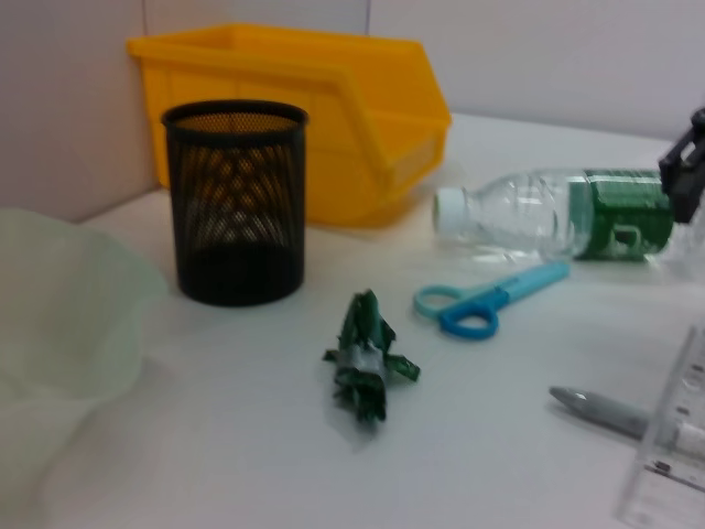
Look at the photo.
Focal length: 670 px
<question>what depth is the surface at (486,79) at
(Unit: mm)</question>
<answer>Depth: 822 millimetres.</answer>
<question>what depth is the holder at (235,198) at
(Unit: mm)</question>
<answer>Depth: 357 millimetres.</answer>
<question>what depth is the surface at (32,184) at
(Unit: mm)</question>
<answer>Depth: 448 millimetres.</answer>
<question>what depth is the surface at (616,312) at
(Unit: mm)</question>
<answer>Depth: 390 millimetres.</answer>
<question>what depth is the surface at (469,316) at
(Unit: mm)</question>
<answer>Depth: 374 millimetres.</answer>
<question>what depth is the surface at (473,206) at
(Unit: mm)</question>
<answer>Depth: 431 millimetres.</answer>
